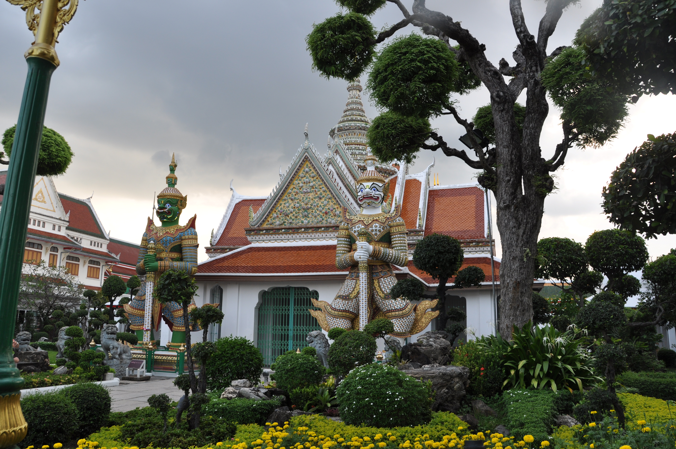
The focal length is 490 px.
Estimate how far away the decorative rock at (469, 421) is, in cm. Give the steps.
Edge pixels: (463, 414), (476, 428)
Physical size ≈ 22.6 cm
Size in pixels = √((476 − 463)² + (428 − 414)²) = 19 px
Depth = focal length × physical size ÷ size in pixels = 490 × 22.6 ÷ 19 = 582.8 cm
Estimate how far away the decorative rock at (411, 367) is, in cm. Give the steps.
Edge pixels: (397, 367), (421, 364)
Physical size ≈ 35.9 cm
Size in pixels = √((421 − 397)² + (367 − 364)²) = 24 px
Depth = focal length × physical size ÷ size in pixels = 490 × 35.9 ÷ 24 = 733.0 cm
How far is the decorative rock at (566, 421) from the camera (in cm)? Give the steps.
Edge pixels: (555, 420), (580, 423)
Physical size ≈ 29.7 cm
Size in pixels = √((580 − 555)² + (423 − 420)²) = 25 px
Depth = focal length × physical size ÷ size in pixels = 490 × 29.7 ÷ 25 = 582.1 cm
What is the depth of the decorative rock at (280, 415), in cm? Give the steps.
Edge pixels: (286, 406), (270, 423)
Physical size ≈ 27.7 cm
Size in pixels = √((286 − 270)² + (423 − 406)²) = 23 px
Depth = focal length × physical size ÷ size in pixels = 490 × 27.7 ÷ 23 = 590.1 cm
